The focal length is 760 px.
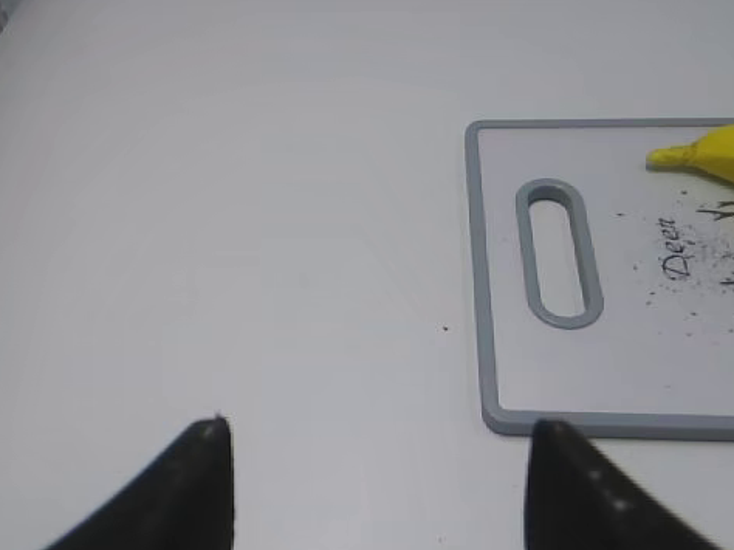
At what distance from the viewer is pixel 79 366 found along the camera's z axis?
0.409m

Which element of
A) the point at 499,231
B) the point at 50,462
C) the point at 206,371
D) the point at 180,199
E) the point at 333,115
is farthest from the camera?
the point at 333,115

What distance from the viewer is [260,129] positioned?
0.527 m

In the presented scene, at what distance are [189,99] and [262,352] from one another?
0.231 meters

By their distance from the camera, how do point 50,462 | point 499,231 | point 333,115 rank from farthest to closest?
point 333,115 → point 499,231 → point 50,462

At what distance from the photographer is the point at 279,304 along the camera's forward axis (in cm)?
43.0

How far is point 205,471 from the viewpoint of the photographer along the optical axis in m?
0.101

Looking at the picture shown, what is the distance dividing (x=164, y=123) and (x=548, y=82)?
274 mm

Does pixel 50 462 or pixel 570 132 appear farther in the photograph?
pixel 570 132

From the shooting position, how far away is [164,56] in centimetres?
58.5

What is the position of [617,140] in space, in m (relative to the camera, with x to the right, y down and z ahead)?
(0.162, -0.087, 0.494)

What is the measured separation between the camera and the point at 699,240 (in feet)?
1.430

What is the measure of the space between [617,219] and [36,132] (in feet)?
1.291

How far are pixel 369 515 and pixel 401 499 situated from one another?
0.055 feet

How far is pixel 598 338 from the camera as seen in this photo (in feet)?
1.306

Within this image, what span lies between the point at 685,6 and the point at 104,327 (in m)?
0.490

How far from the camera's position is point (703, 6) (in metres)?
0.594

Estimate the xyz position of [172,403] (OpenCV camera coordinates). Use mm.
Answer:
(-100, 66, 392)

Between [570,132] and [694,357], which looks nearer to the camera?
[694,357]

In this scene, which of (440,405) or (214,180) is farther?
(214,180)

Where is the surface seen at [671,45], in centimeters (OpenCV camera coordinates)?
(22.4, -16.9, 56.4)

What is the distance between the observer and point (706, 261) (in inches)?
16.80

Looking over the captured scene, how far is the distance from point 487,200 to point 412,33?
192mm
